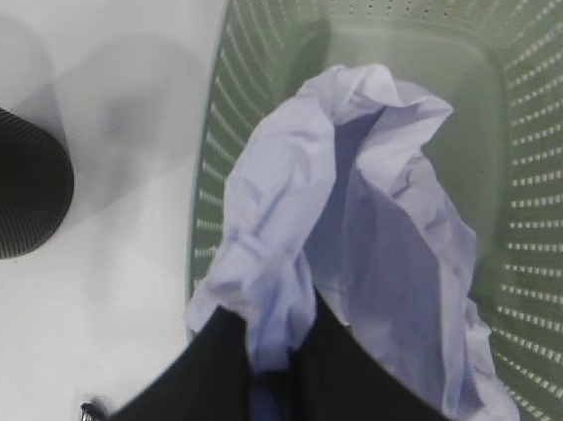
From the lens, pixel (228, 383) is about 7.4 centimeters away.
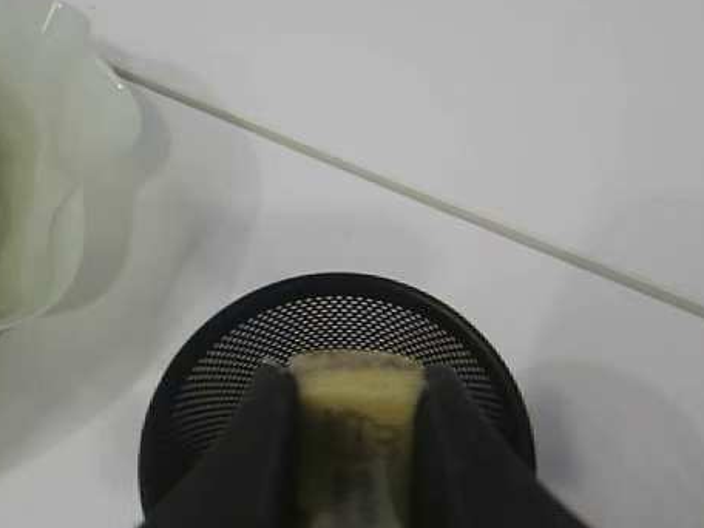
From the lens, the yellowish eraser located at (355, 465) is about 10.9 centimeters away.
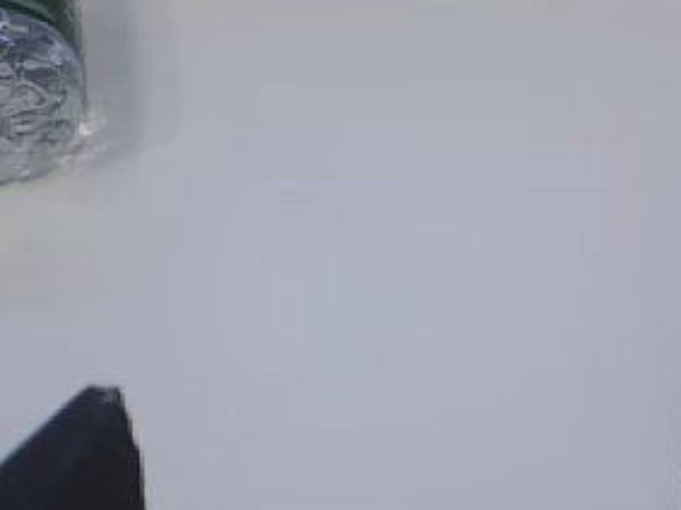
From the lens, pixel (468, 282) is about 38.6 centimeters away.
